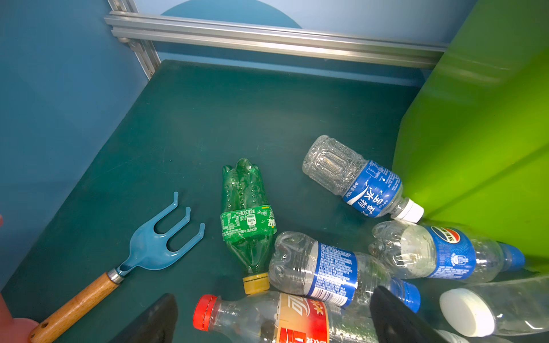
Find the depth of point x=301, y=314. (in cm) 17.8 cm.
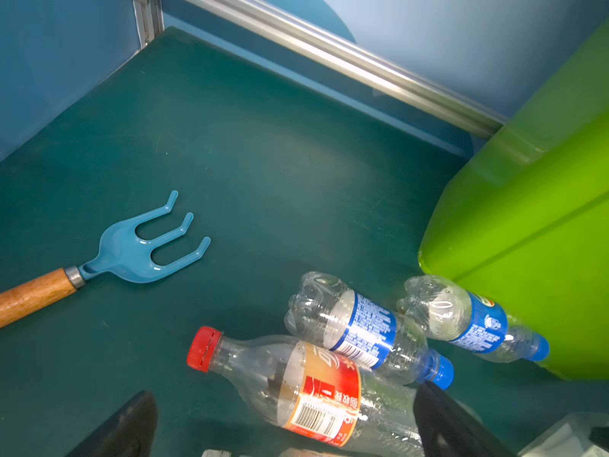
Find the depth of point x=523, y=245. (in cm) 24.9 cm.
